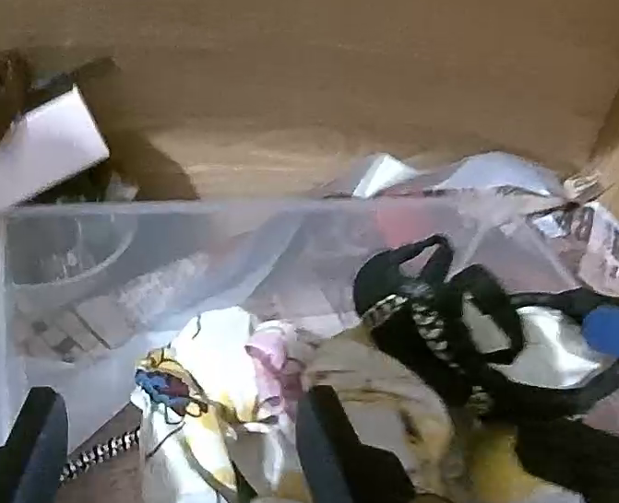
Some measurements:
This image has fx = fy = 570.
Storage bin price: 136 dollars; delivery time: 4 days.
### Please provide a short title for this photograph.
Cluttered Bin of Cloth and Straps

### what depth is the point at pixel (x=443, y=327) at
184 mm

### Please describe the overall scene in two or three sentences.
A clear plastic container holds a jumble of light patterned fabric, black straps and other small items. Behind it is a brown wood-like surface, with crumpled packaging and a pale box-shaped object nearby. Two dark gripper fingers reach in from the lower part of the view.

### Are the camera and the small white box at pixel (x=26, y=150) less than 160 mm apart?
no

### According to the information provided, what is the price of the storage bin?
The storage bin is priced at 136 dollars.

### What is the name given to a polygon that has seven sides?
A heptagon

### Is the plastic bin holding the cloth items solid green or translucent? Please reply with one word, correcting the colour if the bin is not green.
Translucent

